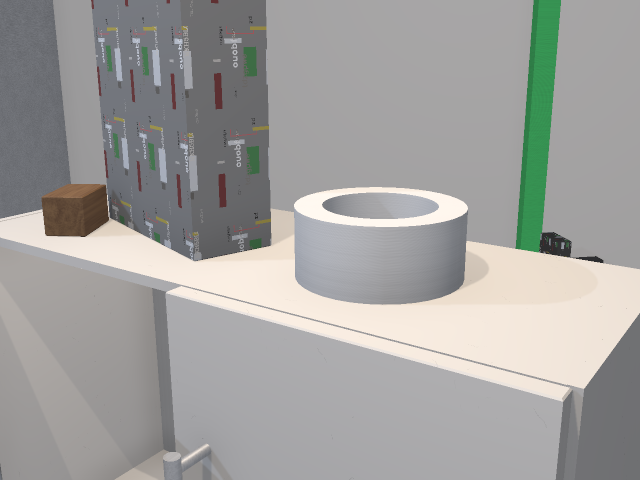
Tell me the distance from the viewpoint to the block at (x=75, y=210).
578 millimeters

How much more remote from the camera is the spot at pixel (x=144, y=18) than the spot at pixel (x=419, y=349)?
143 millimeters

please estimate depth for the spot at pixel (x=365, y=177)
3720 millimeters

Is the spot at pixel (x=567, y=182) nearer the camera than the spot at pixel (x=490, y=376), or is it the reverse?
the spot at pixel (x=490, y=376)

